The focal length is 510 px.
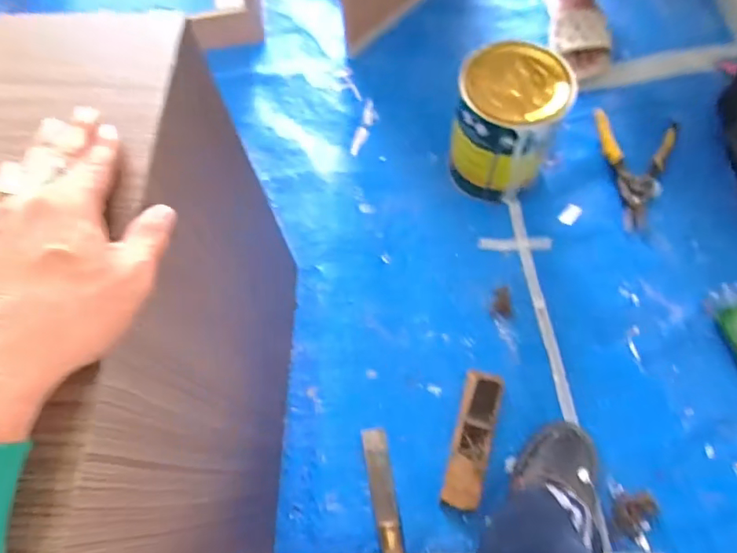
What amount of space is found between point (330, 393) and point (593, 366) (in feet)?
1.31

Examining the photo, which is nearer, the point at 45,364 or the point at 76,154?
the point at 45,364

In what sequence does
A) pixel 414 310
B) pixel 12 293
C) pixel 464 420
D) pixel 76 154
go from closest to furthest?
pixel 12 293, pixel 76 154, pixel 464 420, pixel 414 310

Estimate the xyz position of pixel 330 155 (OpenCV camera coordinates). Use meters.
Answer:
(-0.071, -0.225, 0.936)

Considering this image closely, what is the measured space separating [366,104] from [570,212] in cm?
43.0

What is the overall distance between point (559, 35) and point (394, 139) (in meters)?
0.40

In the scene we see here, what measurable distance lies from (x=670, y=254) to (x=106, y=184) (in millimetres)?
852

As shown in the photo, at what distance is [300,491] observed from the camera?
716 mm

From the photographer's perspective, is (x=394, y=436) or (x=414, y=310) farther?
(x=414, y=310)

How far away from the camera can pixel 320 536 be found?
2.246ft

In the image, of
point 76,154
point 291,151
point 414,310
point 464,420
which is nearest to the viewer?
point 76,154

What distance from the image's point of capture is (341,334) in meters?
0.80

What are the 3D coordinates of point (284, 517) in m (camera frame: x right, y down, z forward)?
(-0.117, 0.337, 0.708)

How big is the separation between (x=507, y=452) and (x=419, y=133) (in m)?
0.57

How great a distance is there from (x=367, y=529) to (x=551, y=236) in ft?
1.79

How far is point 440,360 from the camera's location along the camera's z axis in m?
0.79

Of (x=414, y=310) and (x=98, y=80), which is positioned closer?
(x=98, y=80)

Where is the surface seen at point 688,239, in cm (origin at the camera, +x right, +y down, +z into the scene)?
(54.7, -6.4, 86.4)

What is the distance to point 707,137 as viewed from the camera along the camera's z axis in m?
0.88

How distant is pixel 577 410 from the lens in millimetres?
746

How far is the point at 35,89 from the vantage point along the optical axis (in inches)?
14.80

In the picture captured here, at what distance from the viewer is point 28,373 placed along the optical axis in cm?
24.1

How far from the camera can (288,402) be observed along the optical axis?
77.2cm
